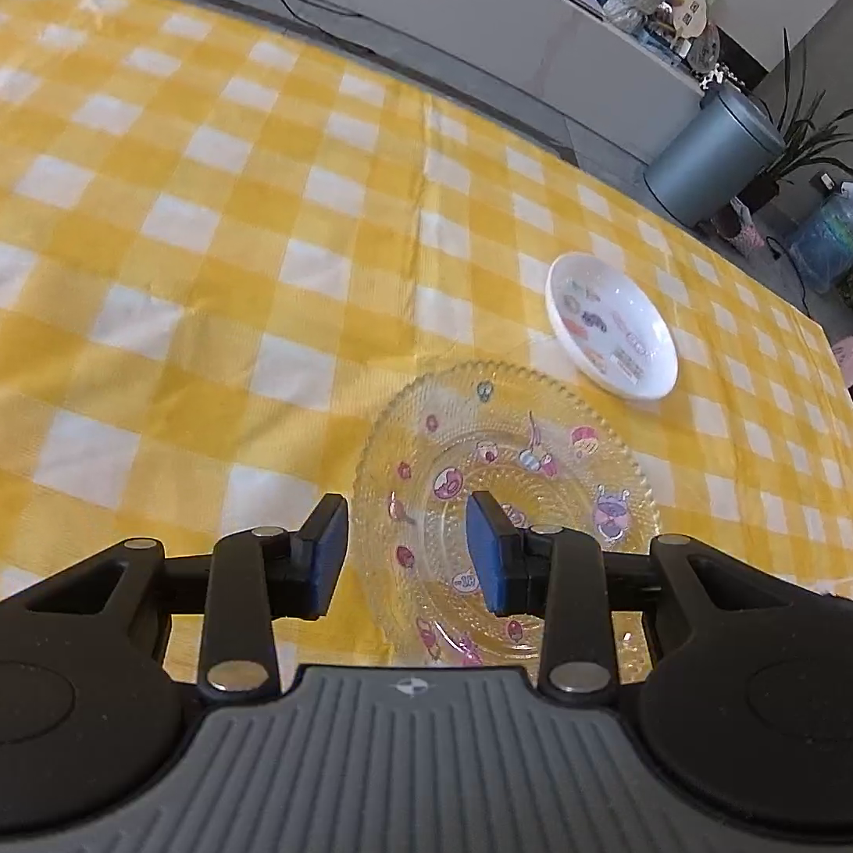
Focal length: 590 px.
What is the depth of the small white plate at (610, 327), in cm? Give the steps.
Actual size ~ 9.8 cm
Opposite edges: (557, 258), (662, 398)
Apparent size = sqrt((662 - 557)**2 + (398 - 258)**2) = 175 px
Depth = focal length * actual size / apparent size = 590 * 9.8 / 175 = 33.0 cm
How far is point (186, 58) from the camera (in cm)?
28.9
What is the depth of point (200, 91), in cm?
27.8
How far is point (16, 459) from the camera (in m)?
0.15
